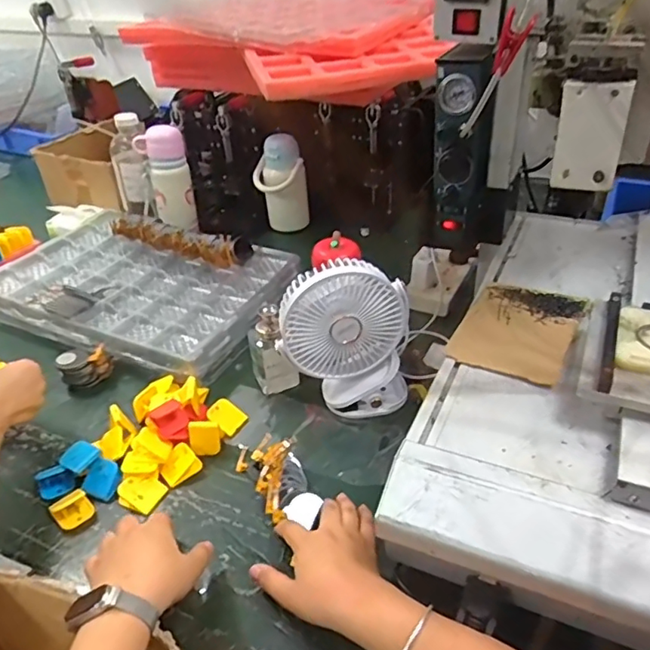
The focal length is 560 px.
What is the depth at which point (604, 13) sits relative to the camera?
48.3 cm

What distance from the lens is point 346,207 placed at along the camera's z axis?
3.961 feet

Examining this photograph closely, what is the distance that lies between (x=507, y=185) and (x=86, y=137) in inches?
39.28

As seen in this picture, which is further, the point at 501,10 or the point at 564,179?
the point at 501,10

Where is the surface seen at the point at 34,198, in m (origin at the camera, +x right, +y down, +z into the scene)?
(-0.741, -0.321, 1.470)

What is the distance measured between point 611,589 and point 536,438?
4.93 inches

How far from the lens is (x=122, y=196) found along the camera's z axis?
1.116m

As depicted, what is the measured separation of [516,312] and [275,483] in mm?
323

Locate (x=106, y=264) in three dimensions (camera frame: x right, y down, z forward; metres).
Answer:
(-0.377, -0.104, 0.987)

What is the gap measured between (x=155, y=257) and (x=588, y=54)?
0.766 m

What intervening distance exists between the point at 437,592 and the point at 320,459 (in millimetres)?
273

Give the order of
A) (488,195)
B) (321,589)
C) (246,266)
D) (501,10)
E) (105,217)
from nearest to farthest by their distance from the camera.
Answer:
(321,589) < (501,10) < (488,195) < (246,266) < (105,217)

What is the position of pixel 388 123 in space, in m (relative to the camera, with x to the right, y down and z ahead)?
(0.120, -0.380, 1.055)

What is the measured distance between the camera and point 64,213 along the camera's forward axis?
115.8 centimetres

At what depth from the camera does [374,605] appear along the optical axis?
1.435 ft

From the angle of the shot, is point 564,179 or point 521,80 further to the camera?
point 521,80

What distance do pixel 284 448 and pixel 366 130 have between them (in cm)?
68.5

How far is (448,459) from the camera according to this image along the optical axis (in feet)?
1.497

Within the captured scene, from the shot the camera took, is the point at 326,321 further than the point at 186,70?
No

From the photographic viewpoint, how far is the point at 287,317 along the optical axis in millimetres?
630

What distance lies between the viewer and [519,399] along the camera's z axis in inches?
19.82

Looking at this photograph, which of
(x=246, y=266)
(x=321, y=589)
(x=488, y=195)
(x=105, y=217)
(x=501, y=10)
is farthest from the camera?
(x=105, y=217)

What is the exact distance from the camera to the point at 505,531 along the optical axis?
41.2 cm
